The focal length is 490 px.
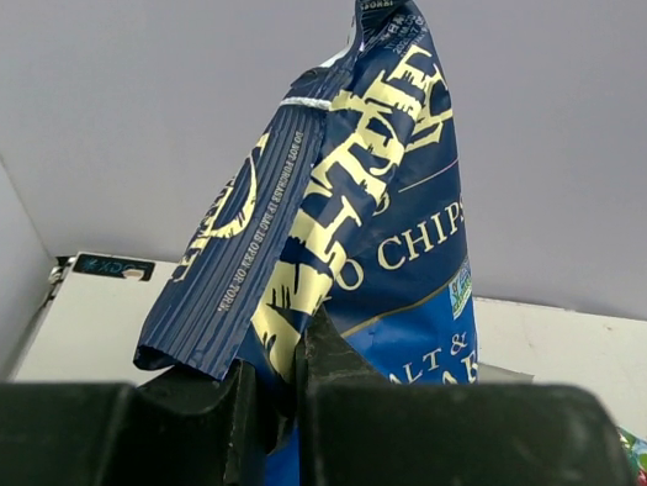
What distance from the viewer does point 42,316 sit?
0.623 m

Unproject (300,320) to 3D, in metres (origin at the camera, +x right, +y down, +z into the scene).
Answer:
(-0.005, 0.018, 0.110)

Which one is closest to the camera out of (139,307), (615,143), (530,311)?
(615,143)

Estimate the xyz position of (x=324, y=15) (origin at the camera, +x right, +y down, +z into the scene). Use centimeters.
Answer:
(0.1, -20.1, 42.9)

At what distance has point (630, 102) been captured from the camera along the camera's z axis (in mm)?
476

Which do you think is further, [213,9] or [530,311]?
[530,311]

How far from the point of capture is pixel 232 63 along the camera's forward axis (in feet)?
1.526

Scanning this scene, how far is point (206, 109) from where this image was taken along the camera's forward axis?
0.504m

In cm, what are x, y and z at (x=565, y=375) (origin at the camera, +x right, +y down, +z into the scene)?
(32.0, 17.6, 64.6)

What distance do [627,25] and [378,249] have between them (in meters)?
0.414

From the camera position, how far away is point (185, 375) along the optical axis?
8.3cm

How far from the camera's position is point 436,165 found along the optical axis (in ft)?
0.504

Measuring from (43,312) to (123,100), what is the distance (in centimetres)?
32.0

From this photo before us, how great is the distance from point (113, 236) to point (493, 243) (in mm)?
512

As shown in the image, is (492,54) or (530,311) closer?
(492,54)

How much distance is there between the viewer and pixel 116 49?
45.7 centimetres

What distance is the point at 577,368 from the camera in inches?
25.82

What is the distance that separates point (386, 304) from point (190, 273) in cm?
7.4

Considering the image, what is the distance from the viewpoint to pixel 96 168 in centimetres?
56.6

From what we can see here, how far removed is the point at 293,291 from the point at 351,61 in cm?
6.8

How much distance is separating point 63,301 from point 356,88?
2.044ft

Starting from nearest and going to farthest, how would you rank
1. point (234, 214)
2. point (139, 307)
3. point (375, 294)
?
1. point (234, 214)
2. point (375, 294)
3. point (139, 307)
